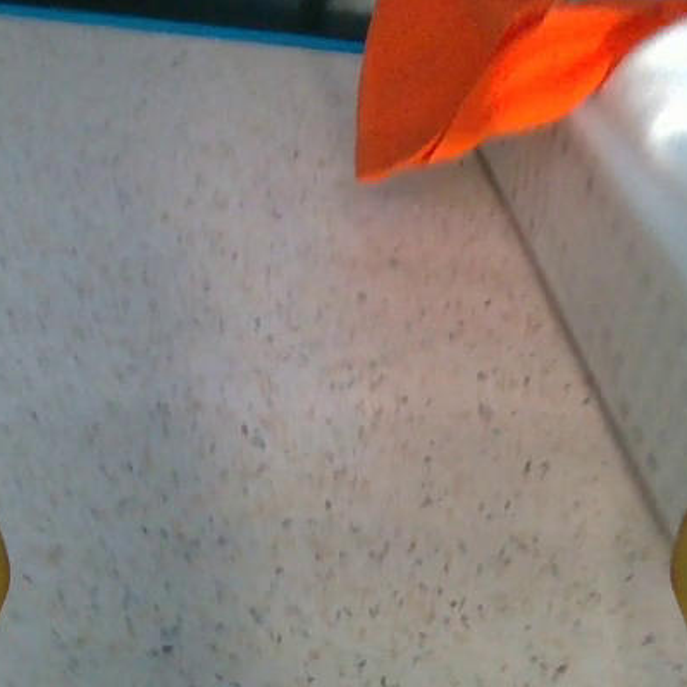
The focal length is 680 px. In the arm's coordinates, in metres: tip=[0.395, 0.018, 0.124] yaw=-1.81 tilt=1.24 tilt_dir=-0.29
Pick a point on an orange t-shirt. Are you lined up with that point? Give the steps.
Orange t-shirt: pixel (464, 28)
Where the gripper would land if lowered vertically: below the image
Offset right in the image ≈ 0.050 m
Offset up in the image ≈ 0.200 m
Image right, in the arm's axes = (cos(yaw), sin(yaw)) = (cos(-1.81), sin(-1.81)) = (-0.237, -0.972)
Image up, in the arm's axes = (-sin(yaw), cos(yaw)) = (0.972, -0.237)
Move = offset right × image right + offset up × image up = 0.050 × (-0.237, -0.972) + 0.200 × (0.972, -0.237) = (0.183, -0.096) m
Goal = tip + move = (0.395, 0.018) + (0.183, -0.096) = (0.578, -0.078) m
Length of the move = √(0.183² + (-0.096)²) = 0.207 m
Lined up (within 0.02 m)? 0.207 ≥ 0.02, so no
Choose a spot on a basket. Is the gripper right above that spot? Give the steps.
Basket: pixel (670, 322)
Where the gripper would land if lowered vertically: below the image
Offset right in the image ≈ 0.093 m
Offset up in the image ≈ 0.078 m
Image right, in the arm's axes = (cos(yaw), sin(yaw)) = (cos(-1.81), sin(-1.81)) = (-0.237, -0.972)
Image up, in the arm's axes = (-sin(yaw), cos(yaw)) = (0.972, -0.237)
Move = offset right × image right + offset up × image up = 0.093 × (-0.237, -0.972) + 0.078 × (0.972, -0.237) = (0.054, -0.109) m
Goal = tip + move = (0.395, 0.018) + (0.054, -0.109) = (0.449, -0.091) m
Length of the move = √(0.054² + (-0.109)²) = 0.122 m
Lined up (within 0.02 m)? 0.122 ≥ 0.02, so no
